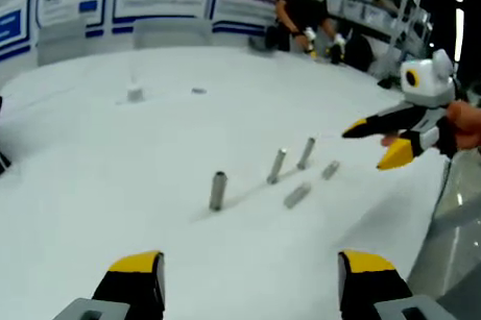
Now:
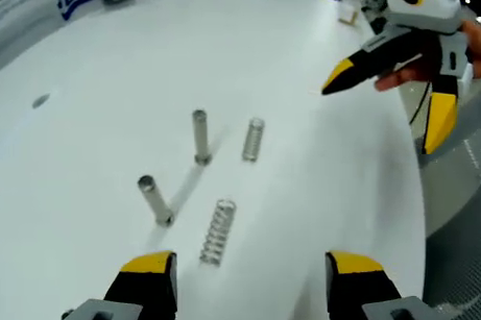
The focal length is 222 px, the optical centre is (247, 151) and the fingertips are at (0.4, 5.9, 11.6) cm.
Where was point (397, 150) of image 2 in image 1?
[416, 213]
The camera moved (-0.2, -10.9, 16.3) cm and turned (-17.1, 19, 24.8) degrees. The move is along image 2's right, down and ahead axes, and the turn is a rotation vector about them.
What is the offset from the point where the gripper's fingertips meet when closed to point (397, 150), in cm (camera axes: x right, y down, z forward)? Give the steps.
In image 1: (416, 213)
Lens distortion: too large to triangulate
Depth by eye ≈ 25.4 cm
Right of the camera ≈ 20.5 cm
Down from the camera ≈ -0.1 cm
From the fingertips = (right, down, depth) - fingertips = (20.5, -0.1, 25.4) - (0.4, 5.9, 11.6) = (20.1, -6.0, 13.8) cm
Is that point where the fingertips would close? no
